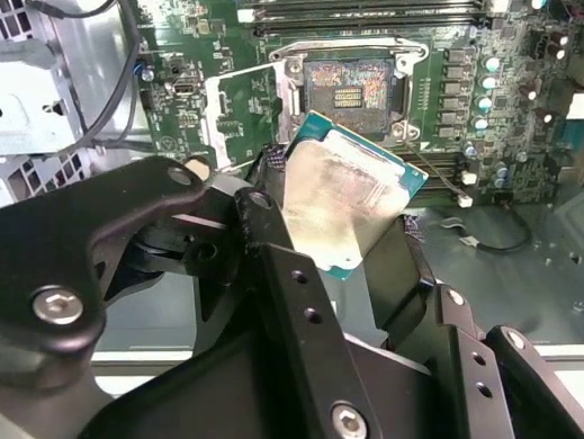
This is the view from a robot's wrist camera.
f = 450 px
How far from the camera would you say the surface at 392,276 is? Approximately 5.4 inches.
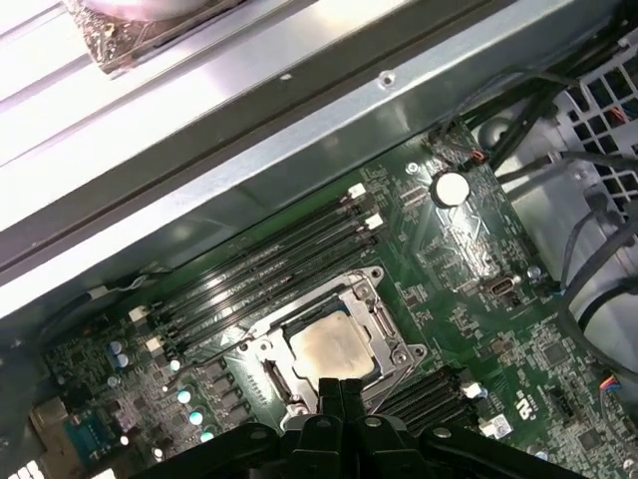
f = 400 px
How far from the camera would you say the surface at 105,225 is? Approximately 3.9 inches.
